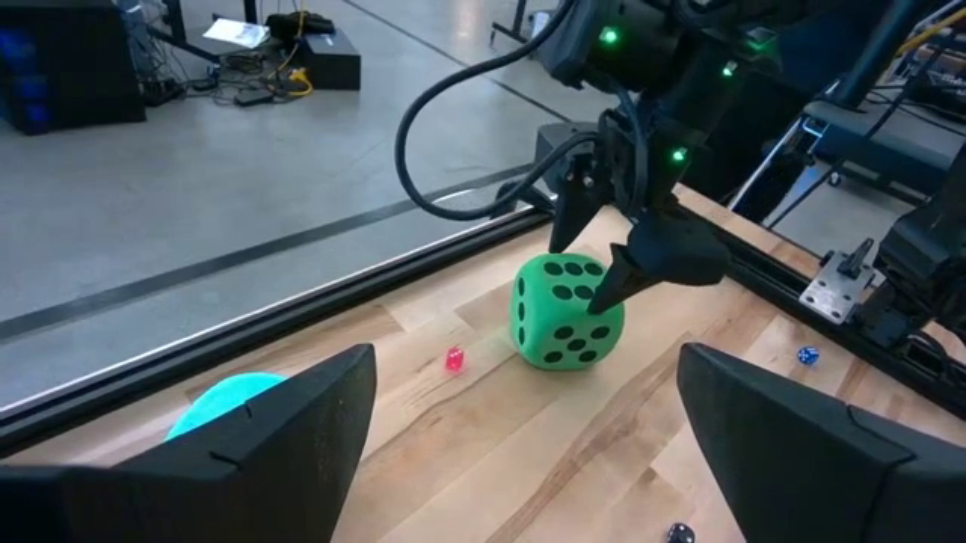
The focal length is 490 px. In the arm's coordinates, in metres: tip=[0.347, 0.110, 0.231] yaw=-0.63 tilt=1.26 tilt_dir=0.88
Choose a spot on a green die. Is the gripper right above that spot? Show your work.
Green die: pixel (565, 338)
Spot straight below the gripper: below the image
Offset right in the image: about 0.094 m
Offset up in the image: about 0.214 m
Image right, in the arm's axes = (cos(yaw), sin(yaw)) = (cos(-0.63), sin(-0.63)) = (0.808, -0.589)
Image up, in the arm's axes = (-sin(yaw), cos(yaw)) = (0.589, 0.808)
Move = offset right * image right + offset up * image up = 0.094 * (0.808, -0.589) + 0.214 * (0.589, 0.808) = (0.202, 0.118) m
Target = tip + move = (0.347, 0.110) + (0.202, 0.118) = (0.549, 0.228) m
Length of the move = sqrt(0.202^2 + 0.118^2) = 0.234 m
Lined up (within 0.02 m)? 0.234 >= 0.02, so no
